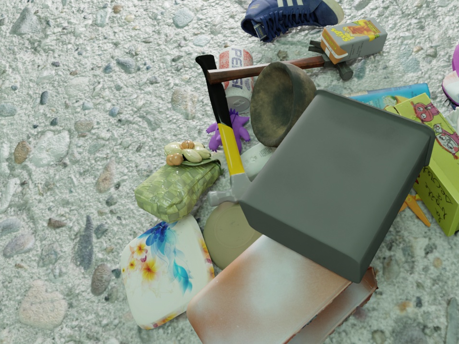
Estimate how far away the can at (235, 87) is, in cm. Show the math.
Opposite edges: (234, 46), (237, 111)
True span ~ 14.4 cm
Apparent span = sqrt((237 - 234)**2 + (111 - 46)**2) = 65 px
Focal length ~ 440 px
Distance from the camera = focal length * true span / apparent span = 440 * 14.4 / 65 = 97.5 cm
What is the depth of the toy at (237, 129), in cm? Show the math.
Opposite edges: (209, 148), (249, 117)
True span ~ 10.6 cm
Apparent span = sqrt((249 - 209)**2 + (148 - 117)**2) = 51 px
Distance from the camera = focal length * true span / apparent span = 440 * 10.6 / 51 = 91.5 cm
